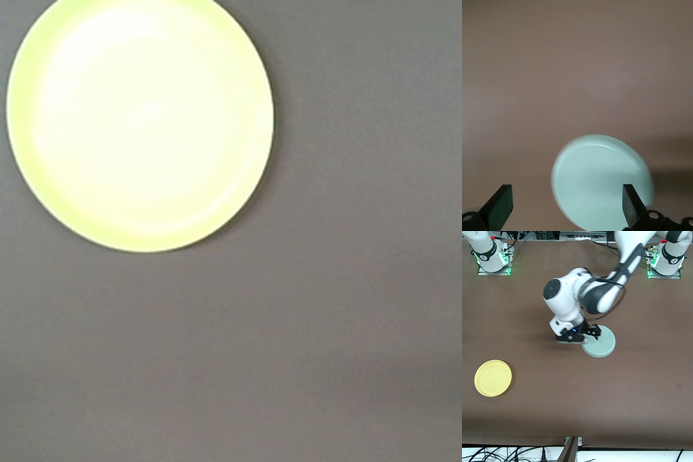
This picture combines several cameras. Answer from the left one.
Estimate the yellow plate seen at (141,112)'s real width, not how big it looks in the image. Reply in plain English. The width across the yellow plate seen at (141,112) works out to 18.6 cm.
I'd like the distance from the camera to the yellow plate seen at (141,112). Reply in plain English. From where the picture was taken, the yellow plate seen at (141,112) is about 48.0 cm away.
